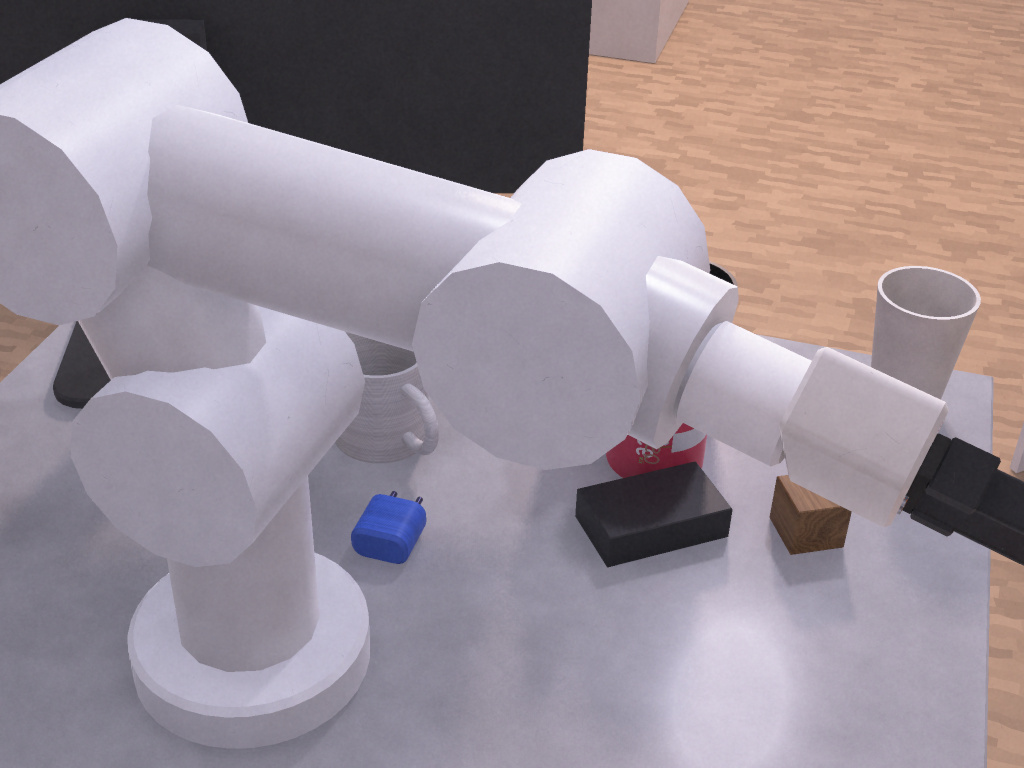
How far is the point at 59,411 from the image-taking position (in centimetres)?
104.3

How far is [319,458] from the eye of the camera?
741 millimetres

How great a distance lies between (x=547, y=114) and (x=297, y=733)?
1.580ft

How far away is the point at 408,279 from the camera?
62.1 centimetres

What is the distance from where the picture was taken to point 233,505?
2.224 ft

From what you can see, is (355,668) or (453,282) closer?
(453,282)

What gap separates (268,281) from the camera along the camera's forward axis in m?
0.636

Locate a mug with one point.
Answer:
(389,407)

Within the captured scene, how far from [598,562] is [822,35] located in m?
2.726

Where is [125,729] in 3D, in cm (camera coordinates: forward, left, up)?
(79.9, 22.6, -20.2)

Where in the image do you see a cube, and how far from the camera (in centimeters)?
[807, 518], 91.5 centimeters

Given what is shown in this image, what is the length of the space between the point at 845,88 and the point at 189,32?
95.49 inches

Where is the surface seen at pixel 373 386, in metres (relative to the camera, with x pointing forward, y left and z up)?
(0.961, 0.098, -0.002)

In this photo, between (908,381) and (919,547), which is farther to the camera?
(908,381)

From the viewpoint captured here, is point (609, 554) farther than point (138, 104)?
Yes

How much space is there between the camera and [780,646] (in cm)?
86.5

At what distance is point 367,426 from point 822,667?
0.357 m

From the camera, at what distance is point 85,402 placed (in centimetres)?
104.1

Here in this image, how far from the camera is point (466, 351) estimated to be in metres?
0.618
